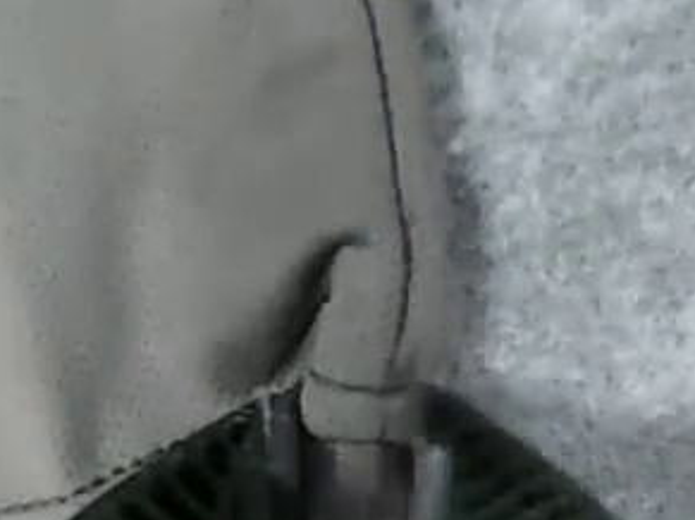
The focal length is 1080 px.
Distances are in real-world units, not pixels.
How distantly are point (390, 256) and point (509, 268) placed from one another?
0.64 inches

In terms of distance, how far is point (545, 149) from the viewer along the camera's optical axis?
0.126 meters

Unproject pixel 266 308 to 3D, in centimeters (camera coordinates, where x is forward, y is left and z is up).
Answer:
(14.2, 1.1, -0.6)

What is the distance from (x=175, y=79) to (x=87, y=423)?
4.7 cm

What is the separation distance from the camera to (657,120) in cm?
12.6

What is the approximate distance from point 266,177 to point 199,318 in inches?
0.81

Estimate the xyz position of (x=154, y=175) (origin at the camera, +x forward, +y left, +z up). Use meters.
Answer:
(0.140, 0.025, 0.011)

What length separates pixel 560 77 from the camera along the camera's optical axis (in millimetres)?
125

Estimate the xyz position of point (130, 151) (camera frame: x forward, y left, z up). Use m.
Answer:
(0.140, 0.028, 0.014)

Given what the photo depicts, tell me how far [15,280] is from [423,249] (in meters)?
0.053

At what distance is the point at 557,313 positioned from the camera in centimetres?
13.0

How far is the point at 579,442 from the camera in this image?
0.134m

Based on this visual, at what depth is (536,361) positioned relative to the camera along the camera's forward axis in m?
0.131

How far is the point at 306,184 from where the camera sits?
0.139 meters

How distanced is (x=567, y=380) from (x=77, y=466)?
0.065m

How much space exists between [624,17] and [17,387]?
8.9 cm

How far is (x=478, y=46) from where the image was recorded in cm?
12.4

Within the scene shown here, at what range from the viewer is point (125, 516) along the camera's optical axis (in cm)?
11.9
